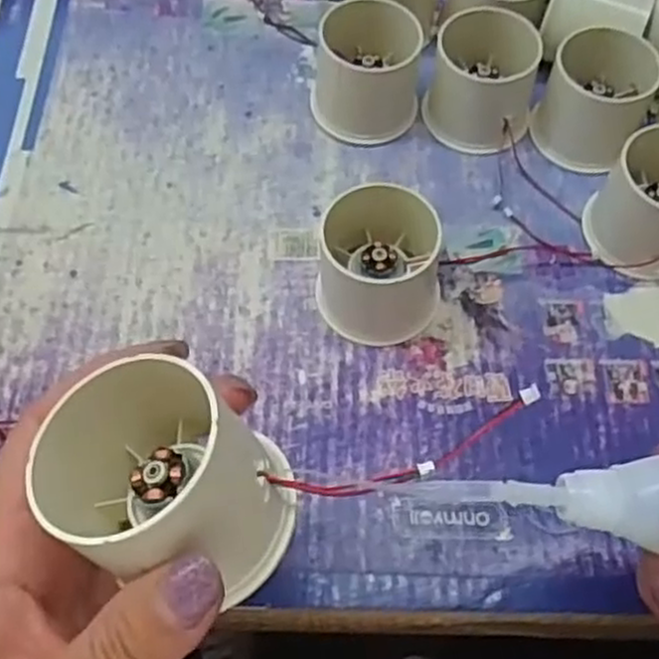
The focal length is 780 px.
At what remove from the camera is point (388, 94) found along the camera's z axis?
0.406 meters

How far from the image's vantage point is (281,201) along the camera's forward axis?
391mm

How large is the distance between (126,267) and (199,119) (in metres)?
0.096

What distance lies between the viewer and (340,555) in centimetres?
31.2

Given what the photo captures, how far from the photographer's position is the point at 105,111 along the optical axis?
0.416 m

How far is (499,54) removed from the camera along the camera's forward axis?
406 mm

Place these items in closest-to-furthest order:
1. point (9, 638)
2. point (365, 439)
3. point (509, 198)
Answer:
point (9, 638), point (365, 439), point (509, 198)

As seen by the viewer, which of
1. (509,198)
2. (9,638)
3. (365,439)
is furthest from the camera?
(509,198)

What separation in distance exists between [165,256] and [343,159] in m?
0.104

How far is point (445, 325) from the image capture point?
1.172ft

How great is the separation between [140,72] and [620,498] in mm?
340

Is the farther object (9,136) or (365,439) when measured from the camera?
(9,136)

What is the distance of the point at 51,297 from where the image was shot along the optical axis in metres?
0.366

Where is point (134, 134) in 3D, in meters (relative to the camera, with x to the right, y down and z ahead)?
(-0.102, -0.102, 0.411)

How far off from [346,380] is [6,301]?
160 mm

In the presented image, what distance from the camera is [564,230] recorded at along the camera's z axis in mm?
382

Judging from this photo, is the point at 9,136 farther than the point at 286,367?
Yes

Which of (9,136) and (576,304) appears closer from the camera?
(576,304)

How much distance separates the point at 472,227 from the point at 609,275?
0.070 metres

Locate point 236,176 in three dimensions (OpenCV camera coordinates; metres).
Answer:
(-0.048, -0.078, 0.398)

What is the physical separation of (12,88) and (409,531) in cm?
30.9

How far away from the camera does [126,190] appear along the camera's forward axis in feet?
1.294

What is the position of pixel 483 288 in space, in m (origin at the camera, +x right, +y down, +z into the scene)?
(0.073, -0.019, 0.367)
